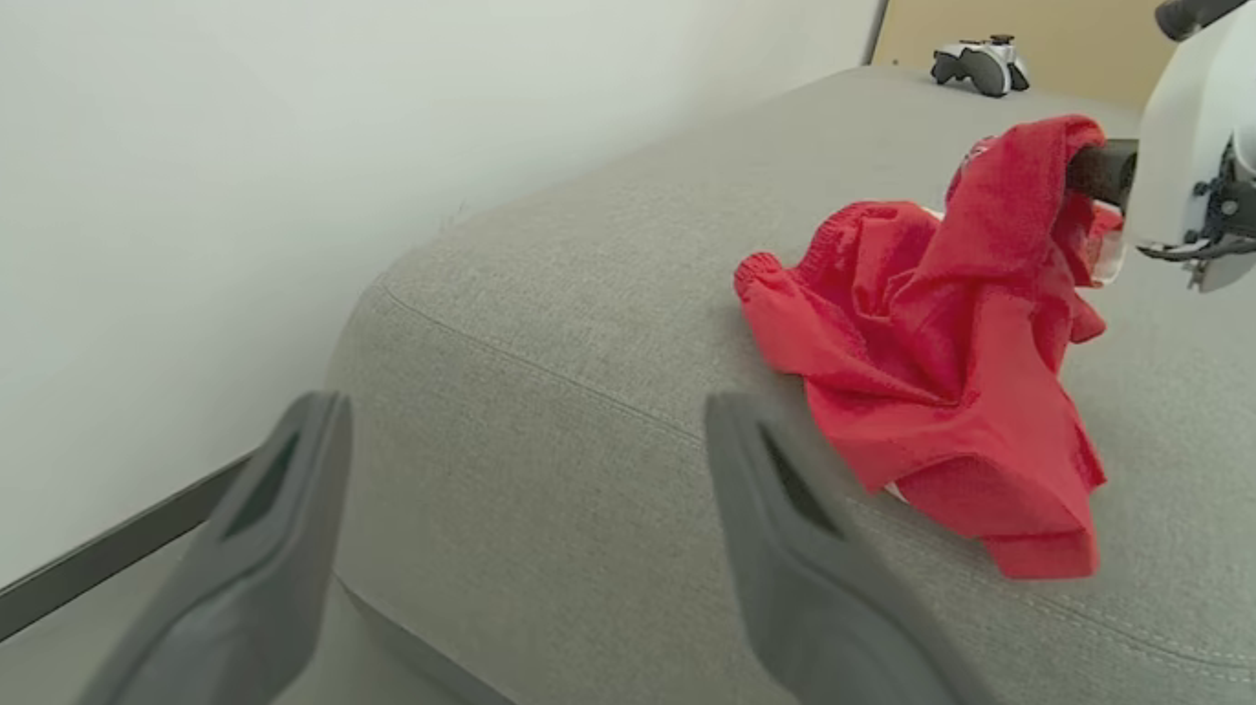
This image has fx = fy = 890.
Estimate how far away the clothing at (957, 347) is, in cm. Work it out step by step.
Physical size ~ 13.2 cm
Edges: (760, 347), (1066, 347)
Size in pixels = 1066 - 760 = 306 px
Depth = focal length * physical size / size in pixels = 890 * 13.2 / 306 = 38.4 cm
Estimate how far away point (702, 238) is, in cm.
59.4
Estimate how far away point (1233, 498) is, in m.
0.399
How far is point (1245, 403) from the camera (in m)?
0.457
